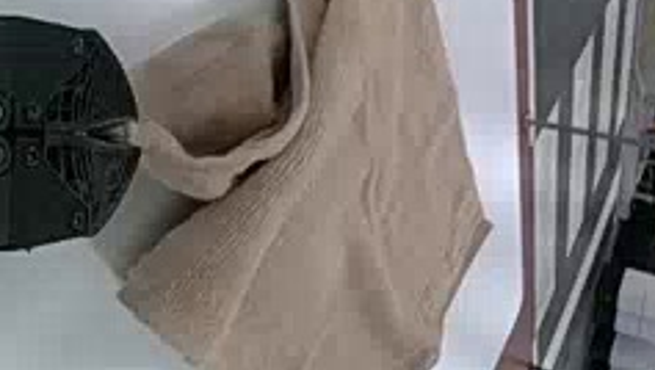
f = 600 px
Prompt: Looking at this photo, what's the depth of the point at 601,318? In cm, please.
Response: 868.2 centimetres

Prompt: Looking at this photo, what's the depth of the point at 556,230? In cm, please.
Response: 518.9 centimetres

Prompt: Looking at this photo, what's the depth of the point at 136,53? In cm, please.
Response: 26.2 centimetres

